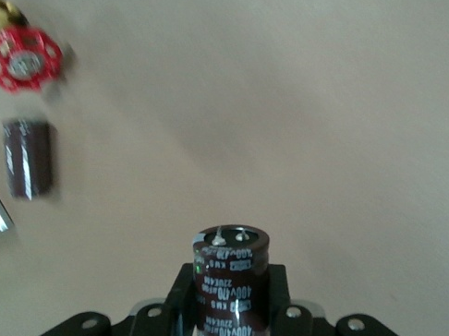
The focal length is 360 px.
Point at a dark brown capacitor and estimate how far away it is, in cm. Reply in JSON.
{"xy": [231, 306], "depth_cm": 13.1}
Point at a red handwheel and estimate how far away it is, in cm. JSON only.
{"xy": [21, 59], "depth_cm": 24.6}
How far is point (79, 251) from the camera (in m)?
0.318
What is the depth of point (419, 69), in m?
0.210
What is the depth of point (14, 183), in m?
0.288
